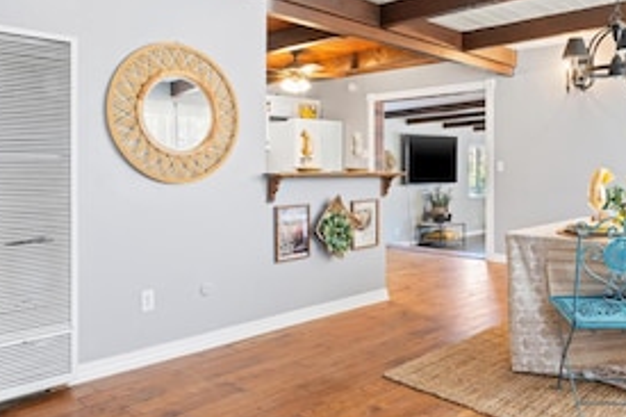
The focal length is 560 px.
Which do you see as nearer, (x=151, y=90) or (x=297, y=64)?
(x=151, y=90)

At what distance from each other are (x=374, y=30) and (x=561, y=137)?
2532 mm

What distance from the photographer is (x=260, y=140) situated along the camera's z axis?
395 centimetres

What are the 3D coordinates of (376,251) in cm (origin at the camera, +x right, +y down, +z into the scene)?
(59, 35, 482)

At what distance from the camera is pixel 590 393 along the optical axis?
280cm

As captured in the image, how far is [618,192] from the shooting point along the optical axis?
310 centimetres

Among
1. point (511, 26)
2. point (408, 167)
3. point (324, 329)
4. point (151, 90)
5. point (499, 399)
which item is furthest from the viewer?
point (408, 167)

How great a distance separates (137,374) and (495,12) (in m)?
4.03

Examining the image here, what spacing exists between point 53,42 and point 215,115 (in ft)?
3.48

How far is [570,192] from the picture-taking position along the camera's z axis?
571 centimetres

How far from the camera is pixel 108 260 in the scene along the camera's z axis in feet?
10.8

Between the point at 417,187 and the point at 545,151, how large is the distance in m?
3.18

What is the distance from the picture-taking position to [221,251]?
3.79 meters

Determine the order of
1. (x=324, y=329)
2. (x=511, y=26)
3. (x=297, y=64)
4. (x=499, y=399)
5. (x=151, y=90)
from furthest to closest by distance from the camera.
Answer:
(x=297, y=64) > (x=511, y=26) > (x=324, y=329) > (x=151, y=90) > (x=499, y=399)

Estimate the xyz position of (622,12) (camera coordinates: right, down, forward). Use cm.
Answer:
(264, -167, 435)

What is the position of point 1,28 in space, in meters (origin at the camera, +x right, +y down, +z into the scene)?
(-1.43, -0.85, 2.69)

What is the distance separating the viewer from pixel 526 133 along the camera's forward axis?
6.06 m

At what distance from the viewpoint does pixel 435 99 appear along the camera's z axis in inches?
305

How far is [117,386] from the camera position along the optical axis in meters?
3.16

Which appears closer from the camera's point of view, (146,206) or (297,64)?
(146,206)

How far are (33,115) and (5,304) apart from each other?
0.92 meters

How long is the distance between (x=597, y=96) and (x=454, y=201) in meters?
4.36

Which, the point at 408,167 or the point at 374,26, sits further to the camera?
the point at 408,167
